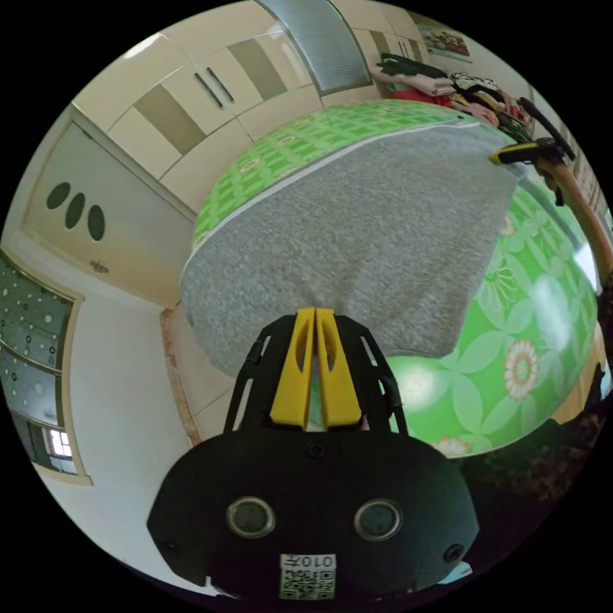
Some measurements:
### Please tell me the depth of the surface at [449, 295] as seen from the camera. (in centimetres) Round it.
Around 15 centimetres

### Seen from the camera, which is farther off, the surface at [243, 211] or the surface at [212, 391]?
The surface at [212, 391]

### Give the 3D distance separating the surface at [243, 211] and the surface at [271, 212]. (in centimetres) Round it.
Around 8 centimetres

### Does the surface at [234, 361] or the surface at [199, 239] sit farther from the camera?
The surface at [199, 239]

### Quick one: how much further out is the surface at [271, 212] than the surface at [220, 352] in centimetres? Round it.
Around 6 centimetres

